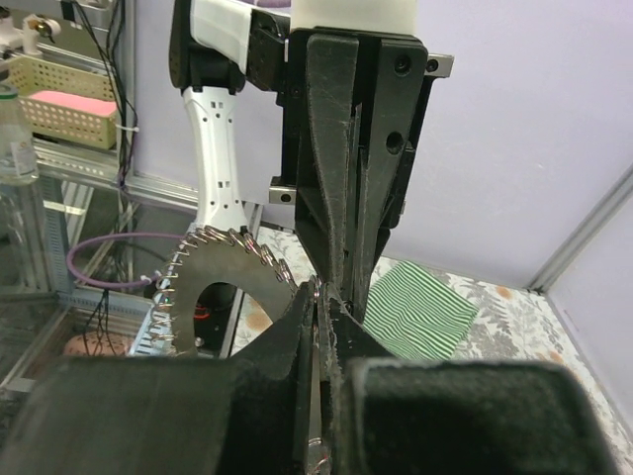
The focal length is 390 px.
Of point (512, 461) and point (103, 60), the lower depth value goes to point (512, 461).
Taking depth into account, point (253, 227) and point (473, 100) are 49.2 cm apart.
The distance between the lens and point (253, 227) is 80.4 cm.
